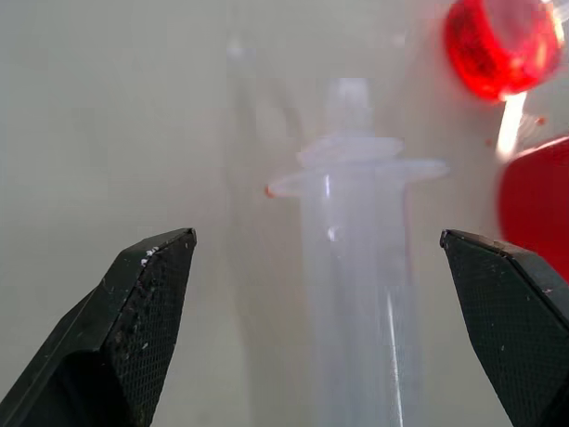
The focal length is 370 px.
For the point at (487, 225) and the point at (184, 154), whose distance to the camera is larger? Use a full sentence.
Between the point at (487, 225) and the point at (184, 154), the object deeper in the scene is the point at (487, 225).
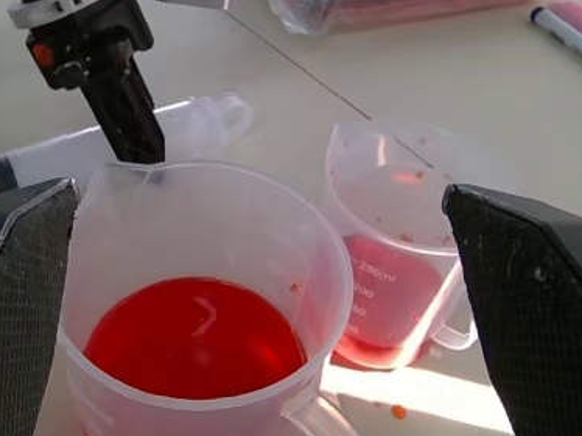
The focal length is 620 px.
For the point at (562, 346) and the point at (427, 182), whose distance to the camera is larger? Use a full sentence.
Between the point at (562, 346) and the point at (427, 182), the object deeper in the scene is the point at (427, 182).
